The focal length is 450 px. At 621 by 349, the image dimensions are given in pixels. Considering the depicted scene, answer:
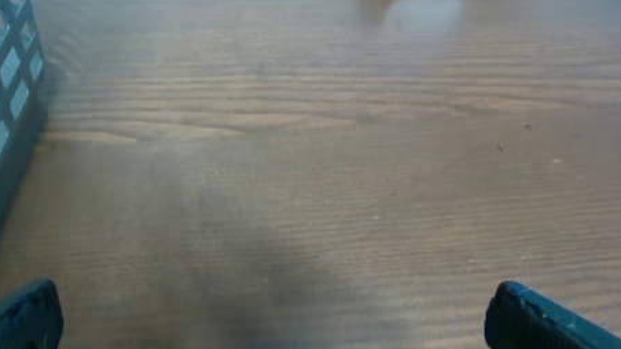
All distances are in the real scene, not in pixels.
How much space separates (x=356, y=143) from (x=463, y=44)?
17.2cm

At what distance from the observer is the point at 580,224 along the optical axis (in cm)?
29.0

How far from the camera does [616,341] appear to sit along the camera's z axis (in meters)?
0.07

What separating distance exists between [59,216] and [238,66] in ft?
0.59

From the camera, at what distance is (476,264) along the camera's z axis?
0.26m

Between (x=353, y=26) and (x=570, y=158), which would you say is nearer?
(x=570, y=158)

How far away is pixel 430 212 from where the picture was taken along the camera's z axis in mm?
285

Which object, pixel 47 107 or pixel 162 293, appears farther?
pixel 47 107

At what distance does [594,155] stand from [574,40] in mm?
159

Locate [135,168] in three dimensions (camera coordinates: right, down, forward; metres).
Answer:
(-0.115, -0.004, 0.284)

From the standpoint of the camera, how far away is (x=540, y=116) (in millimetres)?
355

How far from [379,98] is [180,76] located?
6.28 inches

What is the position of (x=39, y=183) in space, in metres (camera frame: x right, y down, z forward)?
(-0.171, 0.006, 0.267)

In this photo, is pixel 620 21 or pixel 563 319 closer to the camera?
pixel 563 319

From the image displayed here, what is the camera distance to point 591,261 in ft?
0.90

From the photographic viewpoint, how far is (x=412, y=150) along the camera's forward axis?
31.9 centimetres

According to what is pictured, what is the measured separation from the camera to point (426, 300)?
0.25 m

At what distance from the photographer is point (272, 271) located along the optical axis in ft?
0.81

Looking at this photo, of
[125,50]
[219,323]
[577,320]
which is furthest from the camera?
[125,50]

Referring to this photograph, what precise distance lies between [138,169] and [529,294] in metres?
0.25

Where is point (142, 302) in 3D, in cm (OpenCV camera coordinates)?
(-8.7, 6.6, 22.7)

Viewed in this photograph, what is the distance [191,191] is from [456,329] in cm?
16.7

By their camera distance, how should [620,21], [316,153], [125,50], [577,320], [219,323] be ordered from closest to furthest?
[577,320]
[219,323]
[316,153]
[125,50]
[620,21]
